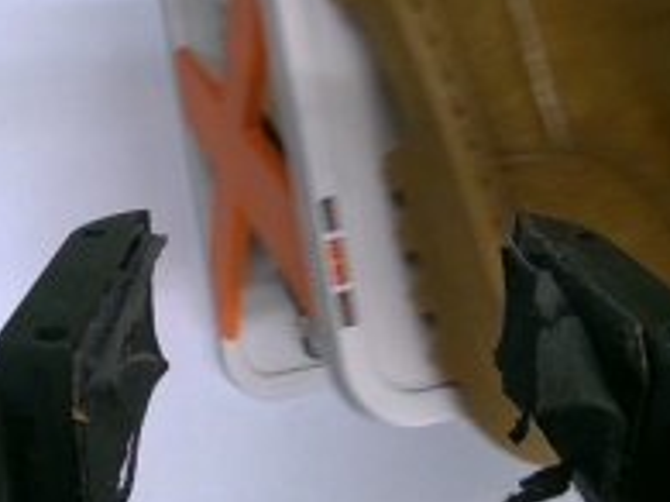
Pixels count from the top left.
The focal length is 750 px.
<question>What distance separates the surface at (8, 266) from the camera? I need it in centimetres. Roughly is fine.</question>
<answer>34 cm</answer>
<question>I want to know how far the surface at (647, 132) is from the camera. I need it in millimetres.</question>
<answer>134 mm</answer>
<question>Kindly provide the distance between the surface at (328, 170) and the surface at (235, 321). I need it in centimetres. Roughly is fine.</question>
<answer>16 cm</answer>
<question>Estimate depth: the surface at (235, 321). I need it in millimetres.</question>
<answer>347 mm</answer>
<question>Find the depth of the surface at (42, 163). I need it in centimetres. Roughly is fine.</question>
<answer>35 cm</answer>
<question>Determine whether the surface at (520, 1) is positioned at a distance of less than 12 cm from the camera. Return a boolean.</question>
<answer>false</answer>
